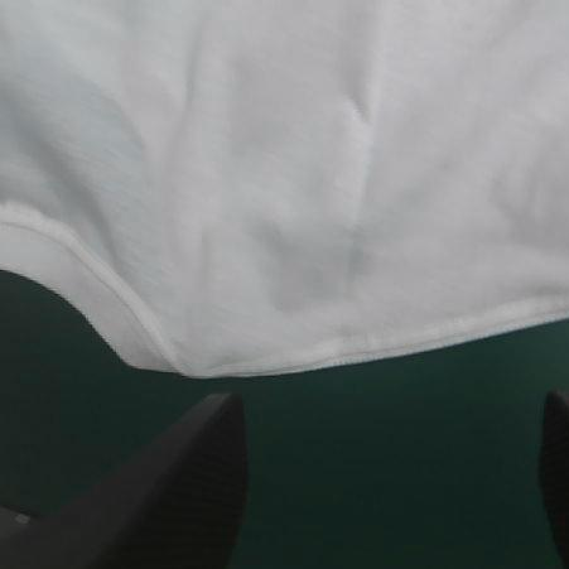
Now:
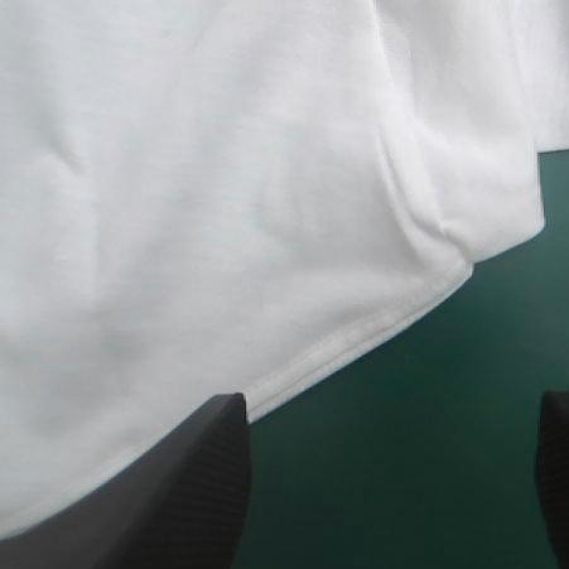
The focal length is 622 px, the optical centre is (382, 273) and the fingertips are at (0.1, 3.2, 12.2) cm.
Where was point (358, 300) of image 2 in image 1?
[558, 281]
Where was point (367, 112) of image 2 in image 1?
out of view
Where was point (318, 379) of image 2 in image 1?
[503, 331]
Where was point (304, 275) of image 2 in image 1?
[518, 248]
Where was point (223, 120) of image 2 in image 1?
[493, 109]
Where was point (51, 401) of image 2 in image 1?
[296, 287]
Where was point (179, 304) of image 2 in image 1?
[412, 243]
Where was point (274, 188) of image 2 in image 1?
[517, 173]
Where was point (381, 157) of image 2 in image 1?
out of view
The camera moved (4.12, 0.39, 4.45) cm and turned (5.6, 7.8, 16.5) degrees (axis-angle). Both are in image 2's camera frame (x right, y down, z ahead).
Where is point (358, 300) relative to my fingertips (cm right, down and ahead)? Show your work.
In image 1: (558, 281)
Lens distortion: small
Without the rotation = (558, 281) rotated by (-5.6, -7.8, -16.5) degrees = (475, 303)
Shift in x = 475 − 358 = 117 px
Pixels from centre = 475 − 382 = 93 px
Depth = (focal length × move right − pixels from centre × move ahead) ÷ shift = (622 × 4.12 − 93 × 4.45) ÷ 117 = (2562.64 − 413.85) ÷ 117 = 2148.79 ÷ 117 = 18.4 cm
Right of the camera = (x − centre x) × depth ÷ focal length = (358 − 382) × 18.4 ÷ 622 = -0.7 cm
Down from the camera = (y − centre y) × depth ÷ focal length = (300 − 273) × 18.4 ÷ 622 = 0.8 cm
From the fingertips = (right, down, depth) − fingertips = (-0.7, 0.8, 18.4) − (0.1, 3.2, 12.2) = (-0.8, -2.4, 6.2) cm
If I closed now, would that point be between the fingertips? no
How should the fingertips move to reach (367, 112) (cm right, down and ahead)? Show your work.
In image 1: out of view, so can't triangulate
Depth by eye ≈ 18.7 cm
Right of the camera = (x − centre x) × depth ÷ focal length = (367 − 382) × 18.7 ÷ 622 = -0.5 cm
Down from the camera = (y − centre y) × depth ÷ focal length = (112 − 273) × 18.7 ÷ 622 = -4.8 cm
From the fingertips = (right, down, depth) − fingertips = (-0.5, -4.8, 18.7) − (0.1, 3.2, 12.2) = (-0.6, -8.0, 6.5) cm
If I closed now, would that point be between the fingertips? no
